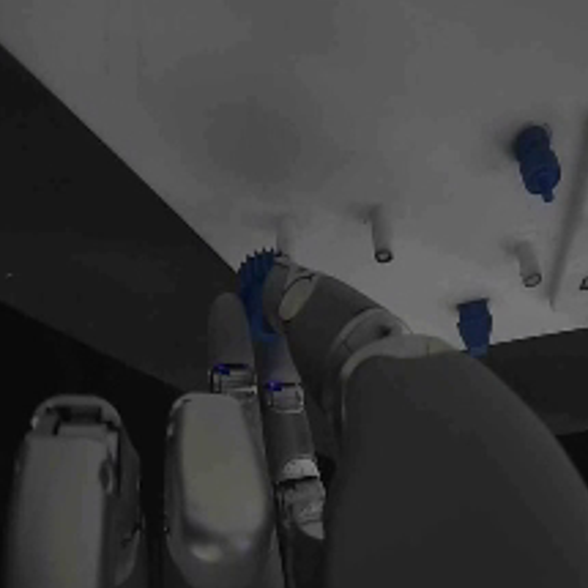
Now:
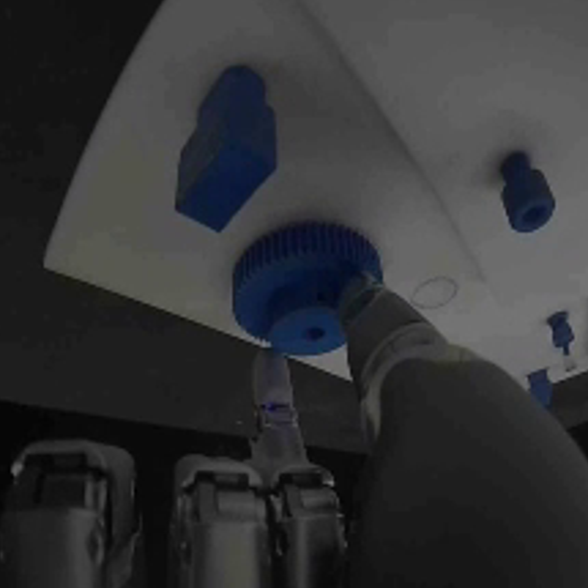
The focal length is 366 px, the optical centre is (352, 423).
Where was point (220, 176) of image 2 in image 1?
moved
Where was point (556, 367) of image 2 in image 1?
[500, 306]
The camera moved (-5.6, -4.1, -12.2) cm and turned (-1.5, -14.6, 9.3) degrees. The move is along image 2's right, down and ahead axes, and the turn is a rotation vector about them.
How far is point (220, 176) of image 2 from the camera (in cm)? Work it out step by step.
In image 1: it moved, so can't triangulate
Depth ≈ 6.4 cm
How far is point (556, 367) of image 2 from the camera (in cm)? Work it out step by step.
In image 1: (500, 306)
Lens distortion: too large to triangulate
Depth ≈ 30.5 cm
